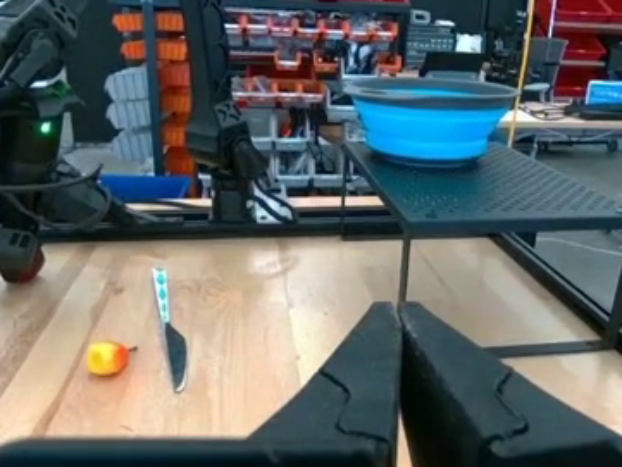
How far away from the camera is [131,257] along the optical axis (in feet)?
2.30

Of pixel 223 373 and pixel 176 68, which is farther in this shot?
pixel 176 68

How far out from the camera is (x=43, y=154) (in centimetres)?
55.1

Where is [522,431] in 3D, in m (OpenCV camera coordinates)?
(0.022, 0.021, 0.057)

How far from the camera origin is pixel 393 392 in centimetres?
6.8

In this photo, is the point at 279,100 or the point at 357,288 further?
the point at 279,100

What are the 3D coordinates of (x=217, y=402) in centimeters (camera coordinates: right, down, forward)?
(-7.2, 13.2, 44.1)

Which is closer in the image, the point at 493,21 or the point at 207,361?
the point at 207,361

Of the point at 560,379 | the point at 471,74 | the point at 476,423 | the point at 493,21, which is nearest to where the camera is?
the point at 476,423

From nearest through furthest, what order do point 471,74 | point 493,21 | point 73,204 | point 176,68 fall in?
point 73,204 < point 471,74 < point 176,68 < point 493,21

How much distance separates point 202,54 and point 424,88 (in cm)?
28.2

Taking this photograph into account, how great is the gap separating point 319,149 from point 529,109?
1.04 meters

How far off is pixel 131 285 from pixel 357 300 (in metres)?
0.25

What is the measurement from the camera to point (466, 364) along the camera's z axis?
0.07 meters

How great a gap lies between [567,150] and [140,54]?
3.46 metres

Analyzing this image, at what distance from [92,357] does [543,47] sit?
3.69 metres

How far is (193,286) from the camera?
62.8 centimetres

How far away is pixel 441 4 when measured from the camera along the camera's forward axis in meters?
4.24

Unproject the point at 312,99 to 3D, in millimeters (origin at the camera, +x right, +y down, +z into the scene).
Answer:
(10, -551, 2278)

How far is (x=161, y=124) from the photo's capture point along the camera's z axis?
8.776ft

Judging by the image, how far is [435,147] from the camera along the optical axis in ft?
1.91

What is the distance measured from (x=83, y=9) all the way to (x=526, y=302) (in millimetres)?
548

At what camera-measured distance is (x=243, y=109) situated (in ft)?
7.64
